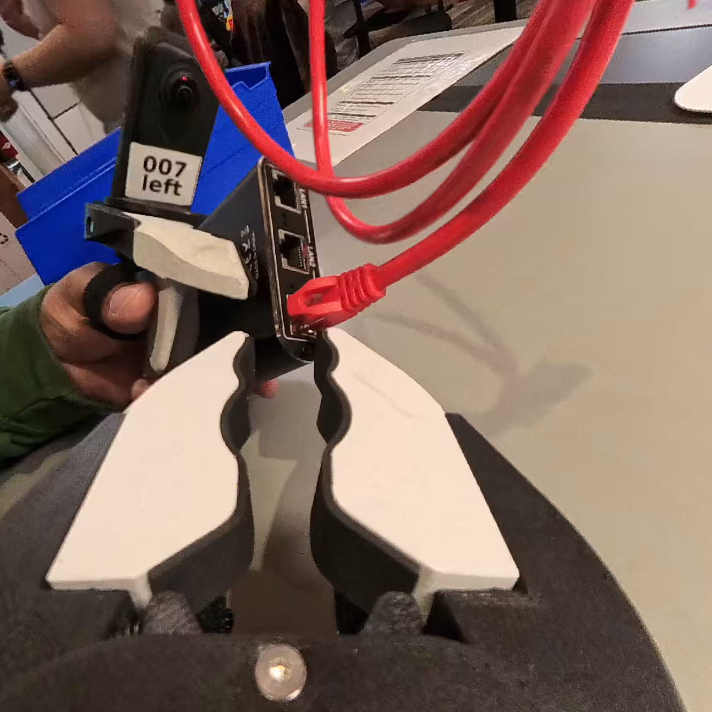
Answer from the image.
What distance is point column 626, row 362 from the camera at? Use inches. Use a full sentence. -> Seen from the camera, point column 626, row 362 lies at a depth of 7.9 inches.
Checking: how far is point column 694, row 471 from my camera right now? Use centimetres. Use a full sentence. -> The distance between the lens and point column 694, row 471 is 16.4 centimetres.
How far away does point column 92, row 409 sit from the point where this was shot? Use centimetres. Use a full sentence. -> The z-distance from the camera to point column 92, row 409 is 27.8 centimetres.
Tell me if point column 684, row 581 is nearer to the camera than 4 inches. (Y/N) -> N.
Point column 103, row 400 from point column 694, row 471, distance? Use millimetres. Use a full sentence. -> The straight-line distance between point column 103, row 400 and point column 694, row 471 is 277 millimetres.
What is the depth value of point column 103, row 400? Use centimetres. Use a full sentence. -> Point column 103, row 400 lies at roughly 24.8 centimetres from the camera.
